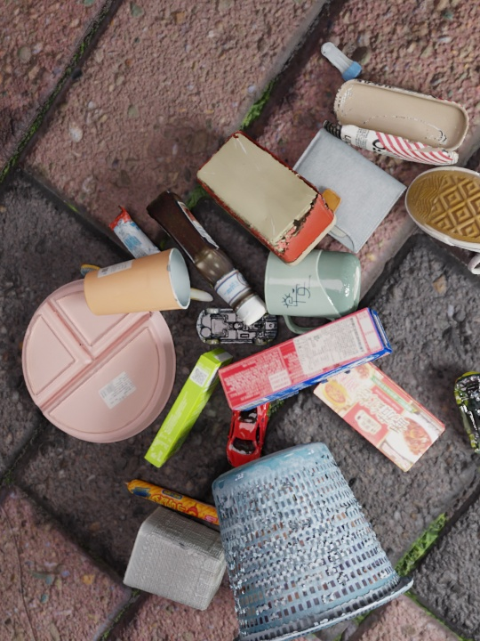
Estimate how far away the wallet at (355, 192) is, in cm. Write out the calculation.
Edges: (299, 157), (383, 220)
Actual size ≈ 12.9 cm
Size in the image = sqrt((383 - 299)^2 + (220 - 157)^2) = 105 px
Focal length ≈ 820 px
Distance from the camera = focal length * actual size / size in the image = 820 * 12.9 / 105 = 100.7 cm
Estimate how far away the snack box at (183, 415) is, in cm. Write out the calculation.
Edges: (222, 348), (155, 467)
Actual size ≈ 17.6 cm
Size in the image = sqrt((222 - 155)^2 + (467 - 348)^2) = 137 px
Distance from the camera = focal length * actual size / size in the image = 820 * 17.6 / 137 = 105.3 cm
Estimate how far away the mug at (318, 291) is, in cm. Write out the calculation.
Edges: (263, 291), (360, 291)
Actual size ≈ 11.9 cm
Size in the image = 360 - 263 = 97 px
Distance from the camera = focal length * actual size / size in the image = 820 * 11.9 / 97 = 100.6 cm
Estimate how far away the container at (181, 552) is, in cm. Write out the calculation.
Edges: (134, 543), (224, 574)
Actual size ≈ 12.6 cm
Size in the image = sqrt((224 - 134)^2 + (574 - 543)^2) = 95 px
Distance from the camera = focal length * actual size / size in the image = 820 * 12.6 / 95 = 108.8 cm
